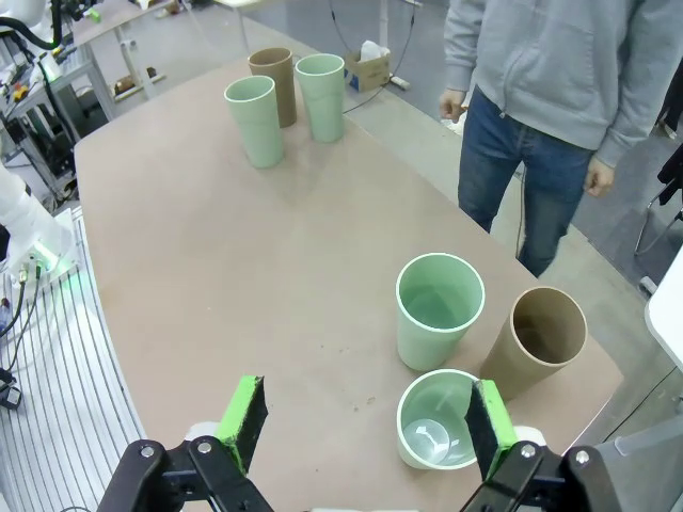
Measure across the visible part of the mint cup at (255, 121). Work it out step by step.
Real span ~ 7.3 cm
Edges: (236, 124), (278, 119)
Span in pixels = sqrt((278 - 236)**2 + (124 - 119)**2) = 42 px
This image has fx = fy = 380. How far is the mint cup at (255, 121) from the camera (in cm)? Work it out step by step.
Depth = focal length * real span / span in pixels = 380 * 7.3 / 42 = 66.0 cm
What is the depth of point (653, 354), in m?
1.307
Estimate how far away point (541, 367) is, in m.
0.317
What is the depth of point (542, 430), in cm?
42.2
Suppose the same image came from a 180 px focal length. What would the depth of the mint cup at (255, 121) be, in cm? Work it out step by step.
Depth = focal length * real span / span in pixels = 180 * 7.3 / 42 = 31.3 cm
